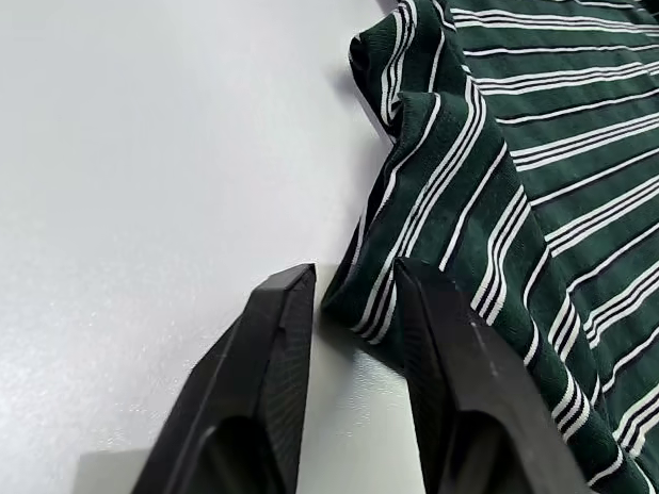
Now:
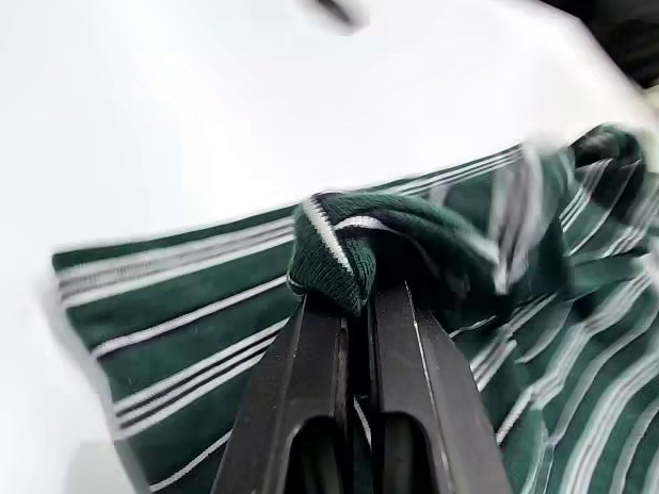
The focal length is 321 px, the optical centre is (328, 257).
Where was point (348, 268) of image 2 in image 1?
moved
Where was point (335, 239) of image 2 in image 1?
moved
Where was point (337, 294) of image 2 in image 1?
moved
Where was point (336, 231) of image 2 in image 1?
moved
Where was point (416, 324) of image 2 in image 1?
on the gripper
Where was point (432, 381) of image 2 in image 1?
on the gripper
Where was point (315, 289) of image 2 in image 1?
on the gripper
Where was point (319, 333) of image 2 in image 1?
on the gripper
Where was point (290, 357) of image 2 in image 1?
on the gripper
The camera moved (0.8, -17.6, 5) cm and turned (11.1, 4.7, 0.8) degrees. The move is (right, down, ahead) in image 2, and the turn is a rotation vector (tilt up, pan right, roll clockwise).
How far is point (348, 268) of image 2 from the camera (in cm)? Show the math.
Same point in image 1: it moved, so can't triangulate
Depth ~ 6.7 cm
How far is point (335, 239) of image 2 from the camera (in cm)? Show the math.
Same point in image 1: it moved, so can't triangulate
Depth ~ 6.9 cm
